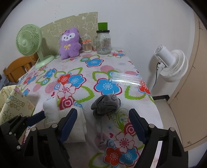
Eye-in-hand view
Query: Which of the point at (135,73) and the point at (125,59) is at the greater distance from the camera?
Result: The point at (125,59).
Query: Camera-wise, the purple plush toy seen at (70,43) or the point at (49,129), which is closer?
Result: The point at (49,129).
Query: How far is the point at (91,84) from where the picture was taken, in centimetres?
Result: 24.2 cm.
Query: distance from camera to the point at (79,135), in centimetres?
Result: 12.1 cm.
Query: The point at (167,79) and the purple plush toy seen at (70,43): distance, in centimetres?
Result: 68.3 cm.
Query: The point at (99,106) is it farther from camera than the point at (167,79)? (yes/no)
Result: No.
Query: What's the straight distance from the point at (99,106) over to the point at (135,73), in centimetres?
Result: 21.2 cm.
